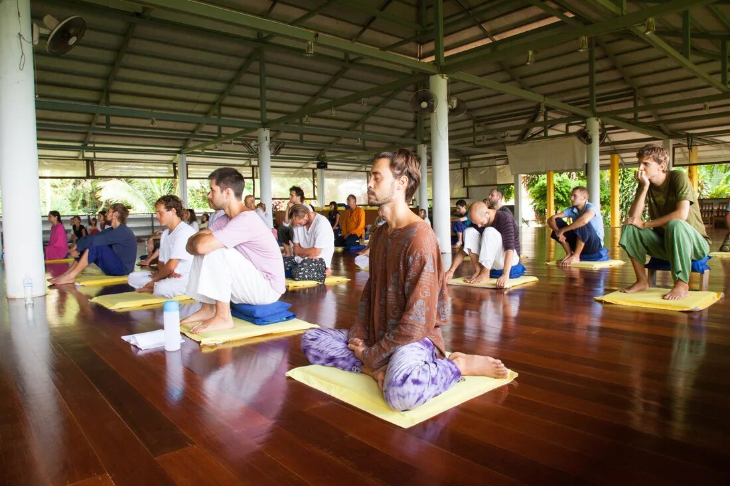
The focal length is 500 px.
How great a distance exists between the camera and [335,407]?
1.77 meters

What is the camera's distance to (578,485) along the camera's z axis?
1221mm

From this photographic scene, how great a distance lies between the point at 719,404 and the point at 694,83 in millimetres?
11584

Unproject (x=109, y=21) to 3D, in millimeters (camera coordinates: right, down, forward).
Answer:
(-4194, -3634, 8148)

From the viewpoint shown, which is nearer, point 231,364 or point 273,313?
point 231,364

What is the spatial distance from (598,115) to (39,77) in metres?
11.2

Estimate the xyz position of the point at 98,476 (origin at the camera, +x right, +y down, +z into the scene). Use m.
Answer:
(-0.70, 0.62, 1.31)

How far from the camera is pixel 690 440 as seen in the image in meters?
1.44

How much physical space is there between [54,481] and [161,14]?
28.3ft

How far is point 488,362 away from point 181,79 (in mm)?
10105

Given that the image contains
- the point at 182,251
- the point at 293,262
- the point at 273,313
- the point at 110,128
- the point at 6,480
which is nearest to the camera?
the point at 6,480

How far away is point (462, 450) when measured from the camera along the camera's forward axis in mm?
1420

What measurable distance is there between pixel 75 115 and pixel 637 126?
1340cm

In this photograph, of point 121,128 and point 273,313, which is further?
point 121,128

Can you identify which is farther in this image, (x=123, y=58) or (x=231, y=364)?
(x=123, y=58)

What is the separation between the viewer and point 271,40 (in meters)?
9.61

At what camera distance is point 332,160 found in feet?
58.4

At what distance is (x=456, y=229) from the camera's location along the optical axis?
8.76 meters

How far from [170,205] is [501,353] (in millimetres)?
2694

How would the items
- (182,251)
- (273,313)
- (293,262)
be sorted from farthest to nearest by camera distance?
(293,262) → (182,251) → (273,313)

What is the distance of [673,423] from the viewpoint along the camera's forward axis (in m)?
1.56

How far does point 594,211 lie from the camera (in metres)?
5.27

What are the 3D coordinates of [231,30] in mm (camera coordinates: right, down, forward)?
(-2455, -3899, 9125)
